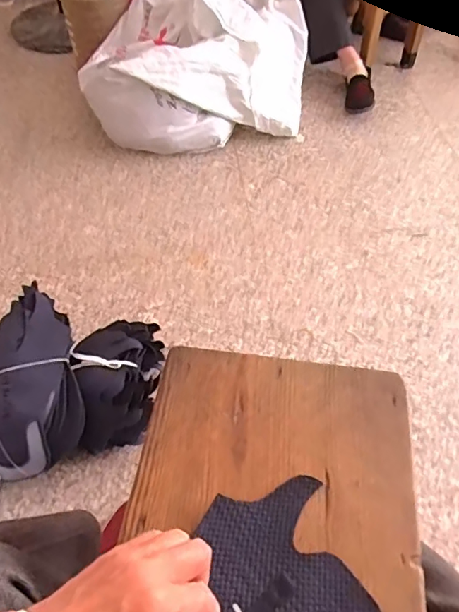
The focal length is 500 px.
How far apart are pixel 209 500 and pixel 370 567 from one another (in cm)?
13.2

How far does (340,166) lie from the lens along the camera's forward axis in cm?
132.7

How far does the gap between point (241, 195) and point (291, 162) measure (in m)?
0.19

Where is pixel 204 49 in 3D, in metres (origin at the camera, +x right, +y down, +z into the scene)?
(-0.061, -0.629, 1.221)

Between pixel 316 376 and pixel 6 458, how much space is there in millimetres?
526

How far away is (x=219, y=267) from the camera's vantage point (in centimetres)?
111.3

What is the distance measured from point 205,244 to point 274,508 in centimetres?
81.0

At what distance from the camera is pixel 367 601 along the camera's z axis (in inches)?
14.36

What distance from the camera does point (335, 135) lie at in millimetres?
1405

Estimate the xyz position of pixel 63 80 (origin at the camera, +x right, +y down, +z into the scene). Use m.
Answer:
(-0.515, -0.698, 1.553)

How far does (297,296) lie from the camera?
106.6 cm

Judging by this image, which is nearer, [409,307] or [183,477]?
[183,477]

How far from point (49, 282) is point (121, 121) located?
0.47 m

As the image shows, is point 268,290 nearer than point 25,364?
No

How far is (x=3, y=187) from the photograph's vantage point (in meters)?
1.25

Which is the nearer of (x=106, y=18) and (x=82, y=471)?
(x=82, y=471)

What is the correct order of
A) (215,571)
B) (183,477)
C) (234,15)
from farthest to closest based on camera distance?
(234,15), (183,477), (215,571)

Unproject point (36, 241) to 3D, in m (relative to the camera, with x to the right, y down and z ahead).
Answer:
(-0.440, -0.147, 1.152)

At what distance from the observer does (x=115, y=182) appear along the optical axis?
127.2 centimetres

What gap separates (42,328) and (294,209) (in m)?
0.67

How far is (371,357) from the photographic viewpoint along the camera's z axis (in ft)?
3.17

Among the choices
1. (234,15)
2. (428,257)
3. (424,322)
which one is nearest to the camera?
(424,322)

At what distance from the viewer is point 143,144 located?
4.317ft
